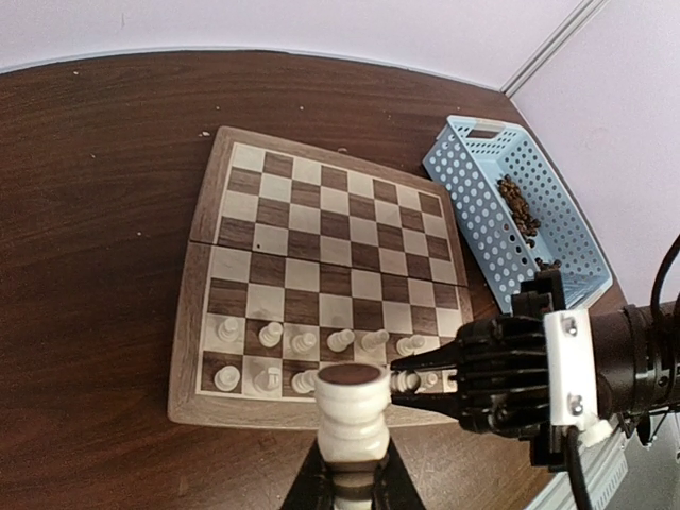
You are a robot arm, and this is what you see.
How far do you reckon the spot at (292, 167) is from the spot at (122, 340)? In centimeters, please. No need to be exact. Approximately 23 cm
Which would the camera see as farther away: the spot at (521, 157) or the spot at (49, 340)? The spot at (521, 157)
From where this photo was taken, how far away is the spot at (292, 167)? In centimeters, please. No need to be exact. Approximately 35 cm
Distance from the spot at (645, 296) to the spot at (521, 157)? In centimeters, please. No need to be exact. Approximately 47 cm
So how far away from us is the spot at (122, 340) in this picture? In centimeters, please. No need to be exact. Approximately 24 cm
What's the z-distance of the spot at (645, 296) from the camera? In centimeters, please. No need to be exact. Approximately 62 cm
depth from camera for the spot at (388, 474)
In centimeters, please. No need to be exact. Approximately 7 cm
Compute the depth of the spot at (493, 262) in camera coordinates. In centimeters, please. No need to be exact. Approximately 42 cm
